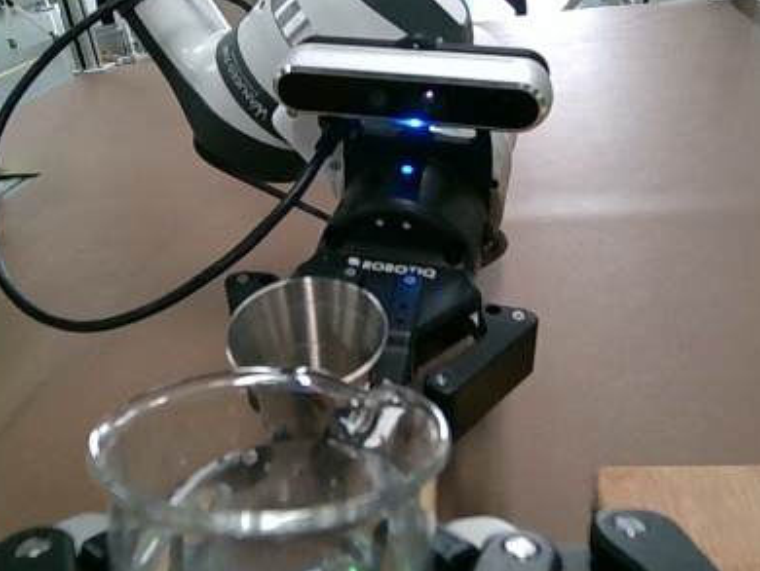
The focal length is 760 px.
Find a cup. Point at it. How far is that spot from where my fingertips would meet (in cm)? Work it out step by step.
Where the fingertips would meet: pixel (303, 476), depth ≈ 16.4 cm
Cup: pixel (273, 492), depth ≈ 13.6 cm
Forward = object depth − fingertip depth = 13.6 − 16.4 = -2.8 cm
Right of the fingertips ≈ -0.4 cm
Down from the fingertips ≈ -0.7 cm
Straight-line distance = √(forward² + right² + down²) = √((-2.8)² + (-0.4)² + (-0.7)²) = 2.9 cm
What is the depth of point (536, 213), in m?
0.612
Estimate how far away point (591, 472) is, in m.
0.353
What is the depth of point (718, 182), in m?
0.609
